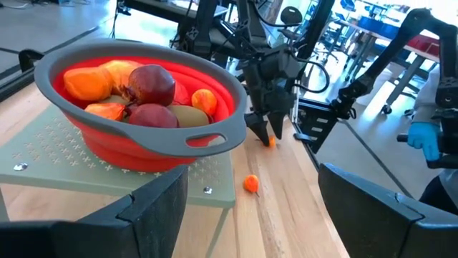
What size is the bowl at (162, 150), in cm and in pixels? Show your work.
True size: about 16.0 cm
Edge pixels: (41, 92), (244, 121)
Size in the image = sqrt((244 - 41)^2 + (121 - 92)^2) = 205 px
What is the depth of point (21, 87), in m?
0.53
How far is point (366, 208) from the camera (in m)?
0.07
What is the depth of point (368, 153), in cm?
261.7
